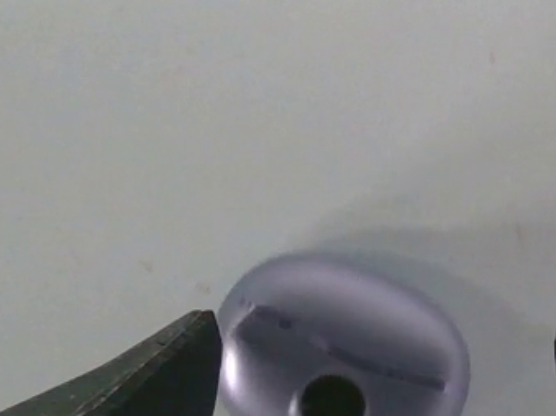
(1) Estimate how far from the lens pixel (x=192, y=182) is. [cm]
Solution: 18.8 centimetres
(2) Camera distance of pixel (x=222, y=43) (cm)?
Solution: 19.0 centimetres
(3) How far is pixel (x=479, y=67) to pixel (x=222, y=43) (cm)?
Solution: 6.9 centimetres
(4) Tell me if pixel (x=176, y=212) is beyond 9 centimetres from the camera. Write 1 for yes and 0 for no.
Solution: 1
